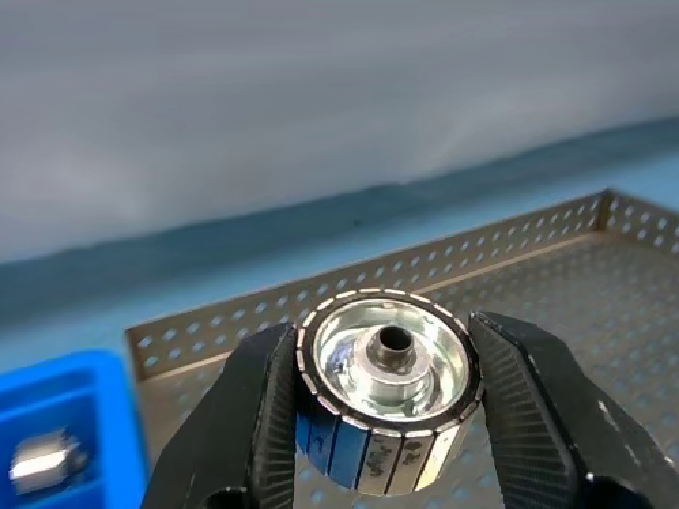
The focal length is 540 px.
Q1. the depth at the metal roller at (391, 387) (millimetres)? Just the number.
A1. 89

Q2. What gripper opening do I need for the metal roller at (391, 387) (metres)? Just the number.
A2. 0.031

